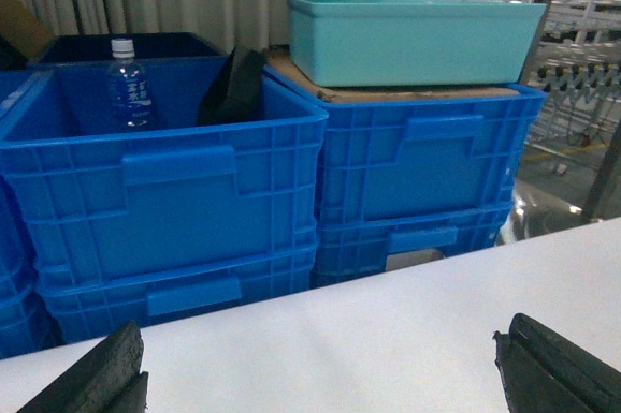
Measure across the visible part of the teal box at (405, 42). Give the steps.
True span ~ 33.5 cm
Endpoints: (292, 41), (529, 45)
Span in the image = sqrt((529 - 292)**2 + (45 - 41)**2) = 237 px
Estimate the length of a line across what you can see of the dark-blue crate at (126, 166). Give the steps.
True span ~ 29.5 cm
Endpoints: (12, 187), (322, 132)
Span in the image = sqrt((322 - 12)**2 + (187 - 132)**2) = 315 px
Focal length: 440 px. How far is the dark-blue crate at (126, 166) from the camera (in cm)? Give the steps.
Depth = focal length * true span / span in the image = 440 * 29.5 / 315 = 41.2 cm
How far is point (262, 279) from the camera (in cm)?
51.8
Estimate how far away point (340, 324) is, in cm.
47.9
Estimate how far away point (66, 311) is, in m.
0.454
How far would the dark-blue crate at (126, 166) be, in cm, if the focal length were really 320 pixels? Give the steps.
Depth = focal length * true span / span in the image = 320 * 29.5 / 315 = 30.0 cm
